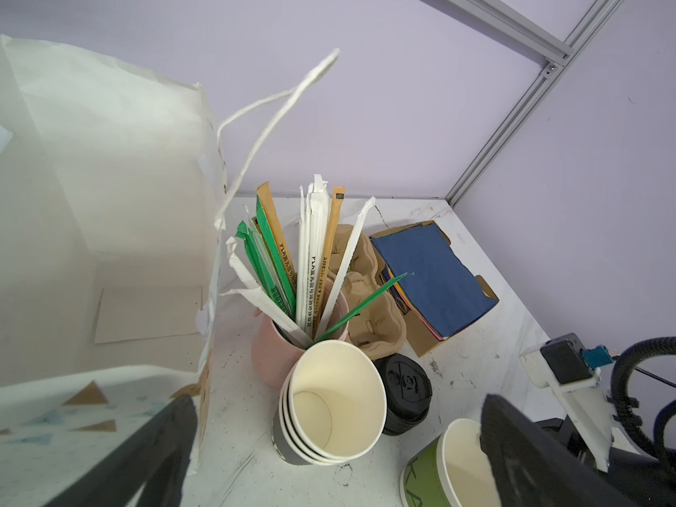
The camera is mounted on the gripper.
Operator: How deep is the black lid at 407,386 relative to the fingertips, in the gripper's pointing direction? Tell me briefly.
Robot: Something like 0.197 metres.
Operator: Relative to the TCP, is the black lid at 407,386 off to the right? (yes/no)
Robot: Yes.
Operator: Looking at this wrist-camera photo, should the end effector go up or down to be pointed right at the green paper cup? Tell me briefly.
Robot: Down.
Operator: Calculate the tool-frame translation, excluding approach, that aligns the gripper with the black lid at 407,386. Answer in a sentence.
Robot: The gripper should go 0.085 metres to the right and 0.232 metres down.
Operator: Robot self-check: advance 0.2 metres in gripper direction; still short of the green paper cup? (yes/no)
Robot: No.
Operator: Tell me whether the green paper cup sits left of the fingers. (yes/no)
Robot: No.
